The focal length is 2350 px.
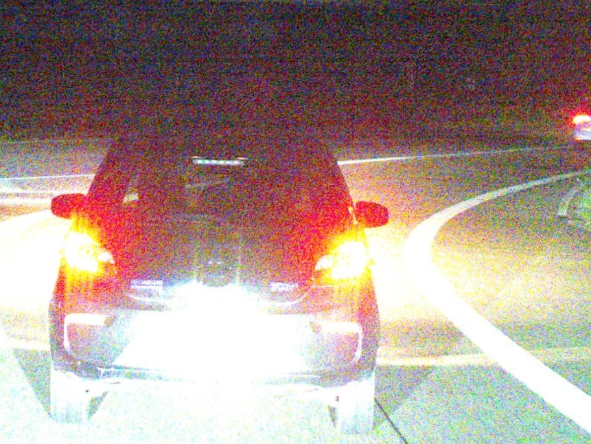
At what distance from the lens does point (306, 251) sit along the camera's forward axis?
34.2 ft

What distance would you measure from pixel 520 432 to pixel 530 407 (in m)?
1.04

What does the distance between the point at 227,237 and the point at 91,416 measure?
108cm

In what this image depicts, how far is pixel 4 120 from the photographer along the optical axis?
5440 cm

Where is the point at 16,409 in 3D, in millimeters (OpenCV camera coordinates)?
(-1457, 977, 12271)

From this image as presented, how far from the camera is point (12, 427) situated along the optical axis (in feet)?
37.7

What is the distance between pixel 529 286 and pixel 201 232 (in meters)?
12.4

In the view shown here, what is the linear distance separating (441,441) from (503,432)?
623 mm

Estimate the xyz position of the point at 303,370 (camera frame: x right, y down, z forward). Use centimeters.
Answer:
(3, 65, 1040)

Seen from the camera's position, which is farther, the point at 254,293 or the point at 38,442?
the point at 38,442

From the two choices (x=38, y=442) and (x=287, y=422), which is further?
(x=38, y=442)

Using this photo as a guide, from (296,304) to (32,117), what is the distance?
151 ft

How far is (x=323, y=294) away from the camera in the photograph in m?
10.5

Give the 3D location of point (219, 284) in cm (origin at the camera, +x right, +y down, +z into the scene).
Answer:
(-33, 27, 1033)

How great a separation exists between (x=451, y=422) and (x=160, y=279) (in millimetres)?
2624

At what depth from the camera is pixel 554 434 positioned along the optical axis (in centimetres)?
1219

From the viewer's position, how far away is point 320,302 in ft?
34.0

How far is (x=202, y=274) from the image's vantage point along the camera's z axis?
10.4 metres

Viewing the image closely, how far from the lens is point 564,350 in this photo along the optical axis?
55.0ft

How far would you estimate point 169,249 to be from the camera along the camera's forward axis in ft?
34.2
